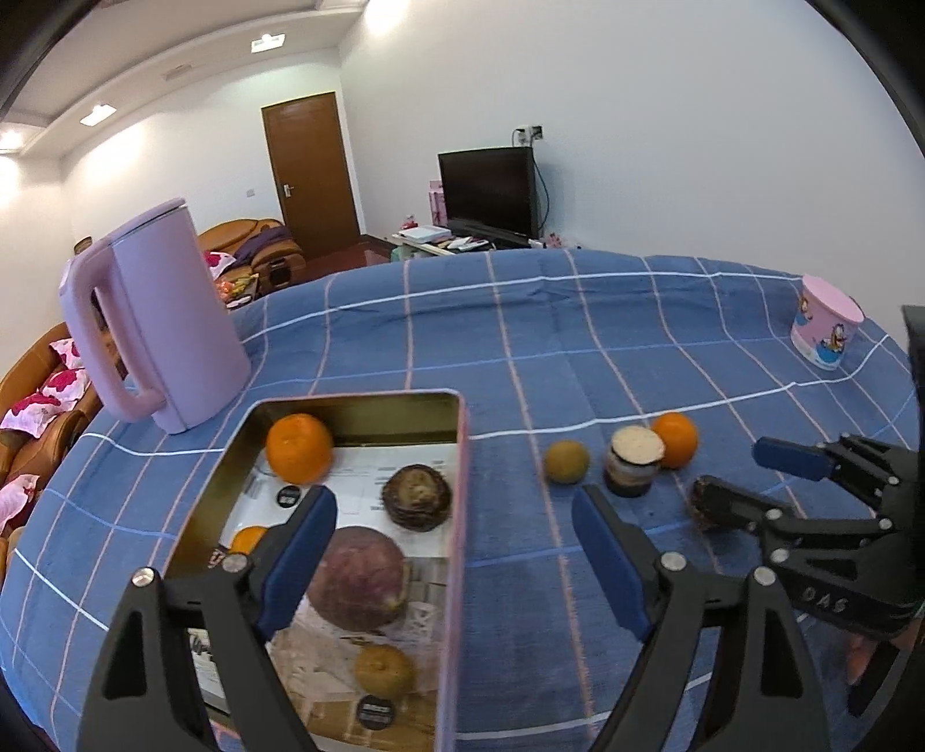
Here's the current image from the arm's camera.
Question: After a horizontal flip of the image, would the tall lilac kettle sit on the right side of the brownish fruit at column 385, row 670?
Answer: yes

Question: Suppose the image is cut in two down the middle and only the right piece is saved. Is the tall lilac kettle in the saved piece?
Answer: no

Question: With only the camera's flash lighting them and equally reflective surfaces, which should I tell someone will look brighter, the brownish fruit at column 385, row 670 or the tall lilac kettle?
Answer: the brownish fruit

